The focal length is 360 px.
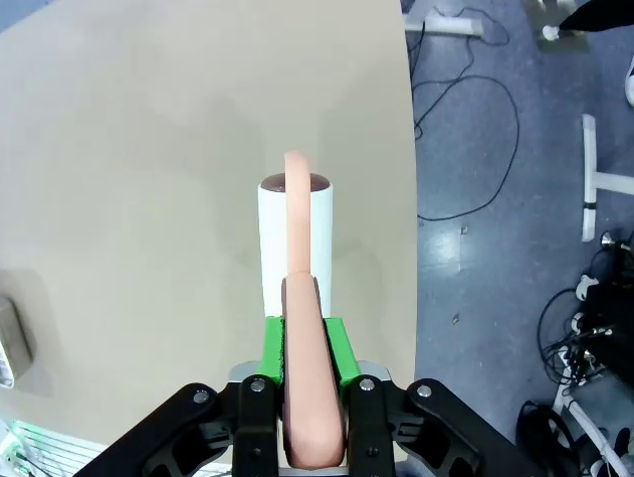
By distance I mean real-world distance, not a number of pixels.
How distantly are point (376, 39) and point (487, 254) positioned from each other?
3.240 feet

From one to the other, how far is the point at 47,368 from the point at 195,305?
280 millimetres

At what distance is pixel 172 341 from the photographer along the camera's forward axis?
368mm

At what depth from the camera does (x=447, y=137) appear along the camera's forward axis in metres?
1.05

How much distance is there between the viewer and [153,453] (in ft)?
0.25

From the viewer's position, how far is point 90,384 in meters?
0.39

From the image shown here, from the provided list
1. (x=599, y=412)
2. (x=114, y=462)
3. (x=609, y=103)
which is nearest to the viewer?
(x=114, y=462)

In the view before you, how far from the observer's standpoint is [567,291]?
3.700ft

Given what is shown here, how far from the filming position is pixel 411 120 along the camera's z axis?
313mm

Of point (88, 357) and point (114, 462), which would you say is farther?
point (88, 357)

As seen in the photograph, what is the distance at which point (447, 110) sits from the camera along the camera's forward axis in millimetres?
1028

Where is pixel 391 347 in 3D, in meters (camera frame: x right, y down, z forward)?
(0.076, 0.112, 0.359)

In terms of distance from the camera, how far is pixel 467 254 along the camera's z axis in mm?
1116

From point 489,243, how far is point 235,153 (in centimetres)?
101.4

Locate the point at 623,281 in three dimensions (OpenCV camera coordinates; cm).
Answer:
(112.4, 15.1, 99.5)

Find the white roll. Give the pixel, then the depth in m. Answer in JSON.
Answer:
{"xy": [273, 240], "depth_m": 0.191}

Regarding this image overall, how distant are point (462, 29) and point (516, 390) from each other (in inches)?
52.42

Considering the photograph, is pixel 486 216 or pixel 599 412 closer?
pixel 486 216
